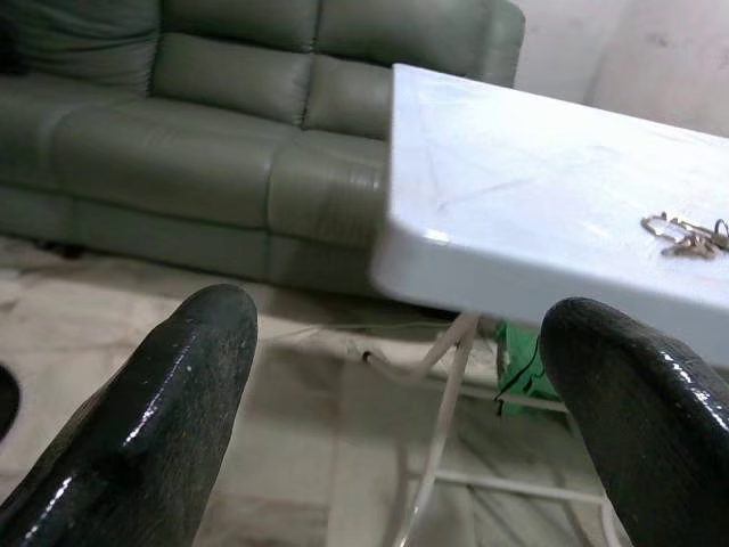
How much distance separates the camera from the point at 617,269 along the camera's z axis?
274 millimetres

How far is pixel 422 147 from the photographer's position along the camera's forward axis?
16.11 inches

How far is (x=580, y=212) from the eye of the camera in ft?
1.15

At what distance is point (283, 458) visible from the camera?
0.92 metres

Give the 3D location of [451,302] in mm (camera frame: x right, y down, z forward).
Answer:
(46, 19, 267)

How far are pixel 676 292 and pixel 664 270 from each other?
0.092 feet

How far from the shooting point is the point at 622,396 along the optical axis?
74 mm

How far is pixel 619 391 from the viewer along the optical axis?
7.5cm

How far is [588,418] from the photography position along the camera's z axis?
0.08m

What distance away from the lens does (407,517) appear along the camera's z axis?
802 mm

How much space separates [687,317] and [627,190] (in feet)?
0.68

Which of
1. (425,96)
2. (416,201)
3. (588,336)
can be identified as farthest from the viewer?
(425,96)

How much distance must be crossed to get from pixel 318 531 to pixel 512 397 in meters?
0.50

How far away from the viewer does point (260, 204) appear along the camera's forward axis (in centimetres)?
110.4

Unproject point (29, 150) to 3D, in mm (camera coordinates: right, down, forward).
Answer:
(-788, -272, 1038)

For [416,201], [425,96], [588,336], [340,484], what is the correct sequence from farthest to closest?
[340,484], [425,96], [416,201], [588,336]

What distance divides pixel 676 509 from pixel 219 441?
7.1 cm

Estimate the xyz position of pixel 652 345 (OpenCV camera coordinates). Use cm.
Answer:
(4.4, 1.2, 7.2)

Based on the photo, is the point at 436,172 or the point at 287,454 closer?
the point at 436,172

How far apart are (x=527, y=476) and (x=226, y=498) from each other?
0.63m

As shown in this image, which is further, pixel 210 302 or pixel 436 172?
pixel 436 172

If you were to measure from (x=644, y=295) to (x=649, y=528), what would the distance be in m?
0.23

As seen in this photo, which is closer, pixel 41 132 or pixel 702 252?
pixel 702 252
